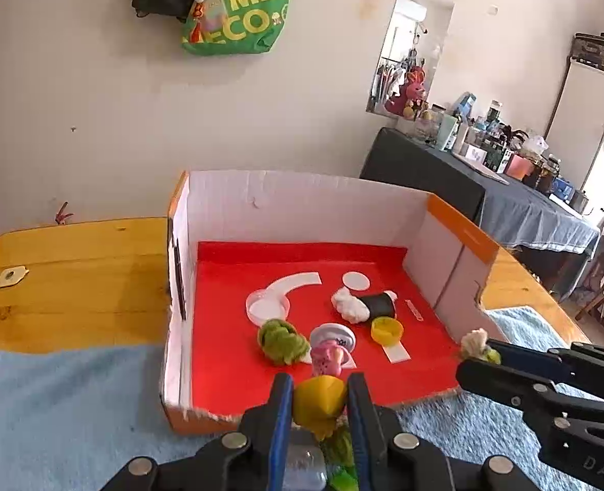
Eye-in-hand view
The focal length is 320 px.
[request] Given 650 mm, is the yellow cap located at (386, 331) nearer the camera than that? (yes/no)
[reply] yes
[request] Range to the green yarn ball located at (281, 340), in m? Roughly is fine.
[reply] 0.24 m from the camera.
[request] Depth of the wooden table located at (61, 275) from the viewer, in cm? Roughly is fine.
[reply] About 30 cm.
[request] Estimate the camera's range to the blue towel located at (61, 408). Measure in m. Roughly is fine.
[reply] Estimated at 0.17 m.
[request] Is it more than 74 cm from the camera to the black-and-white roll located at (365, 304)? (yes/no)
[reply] no
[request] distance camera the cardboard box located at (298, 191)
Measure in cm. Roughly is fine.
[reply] It's about 33 cm away.
